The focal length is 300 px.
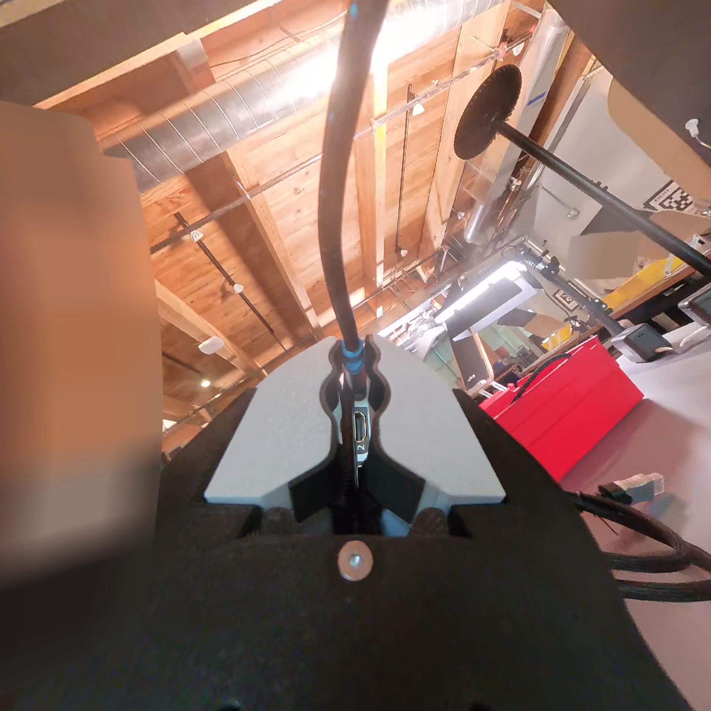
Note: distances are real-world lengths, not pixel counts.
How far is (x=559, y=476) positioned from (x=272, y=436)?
1.366 feet

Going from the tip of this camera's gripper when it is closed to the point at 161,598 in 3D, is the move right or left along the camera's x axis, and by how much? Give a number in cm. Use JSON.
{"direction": "left", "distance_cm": 2.9}

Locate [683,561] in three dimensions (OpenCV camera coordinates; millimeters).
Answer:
(184, 116, 168)

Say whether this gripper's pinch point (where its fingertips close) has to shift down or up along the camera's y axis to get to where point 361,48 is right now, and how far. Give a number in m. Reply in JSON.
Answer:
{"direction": "up", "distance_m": 0.051}

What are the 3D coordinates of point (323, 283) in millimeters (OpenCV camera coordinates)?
(-501, -1107, 4609)

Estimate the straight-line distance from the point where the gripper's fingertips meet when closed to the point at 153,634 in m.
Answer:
0.117

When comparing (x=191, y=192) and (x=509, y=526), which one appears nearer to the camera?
(x=509, y=526)

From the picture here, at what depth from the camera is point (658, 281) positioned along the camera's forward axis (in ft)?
5.539

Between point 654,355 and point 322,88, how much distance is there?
2028mm

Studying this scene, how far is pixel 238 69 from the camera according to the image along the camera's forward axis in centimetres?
202.1

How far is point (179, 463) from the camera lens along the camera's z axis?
0.231ft

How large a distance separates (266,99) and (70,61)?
2.714ft

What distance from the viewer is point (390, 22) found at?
1655mm

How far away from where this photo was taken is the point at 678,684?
129 millimetres

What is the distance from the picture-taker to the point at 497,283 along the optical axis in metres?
0.816

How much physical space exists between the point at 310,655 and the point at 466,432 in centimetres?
5.6

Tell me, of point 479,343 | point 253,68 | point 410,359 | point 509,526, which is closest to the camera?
point 509,526

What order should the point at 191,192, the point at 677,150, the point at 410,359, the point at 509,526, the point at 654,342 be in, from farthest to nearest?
the point at 191,192
the point at 654,342
the point at 677,150
the point at 410,359
the point at 509,526

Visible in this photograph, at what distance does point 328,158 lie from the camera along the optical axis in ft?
0.230

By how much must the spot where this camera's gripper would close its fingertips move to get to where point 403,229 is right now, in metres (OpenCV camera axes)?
(0.753, -1.992, 4.574)

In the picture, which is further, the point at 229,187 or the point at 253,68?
the point at 229,187

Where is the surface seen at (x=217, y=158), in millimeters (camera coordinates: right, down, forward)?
(-1104, -1571, 2381)

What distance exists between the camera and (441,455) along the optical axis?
7.3cm

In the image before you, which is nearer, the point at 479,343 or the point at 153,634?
the point at 153,634

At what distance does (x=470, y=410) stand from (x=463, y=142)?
77.45 inches

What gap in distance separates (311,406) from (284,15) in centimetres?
295.9

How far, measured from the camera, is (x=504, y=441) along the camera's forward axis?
0.077 meters
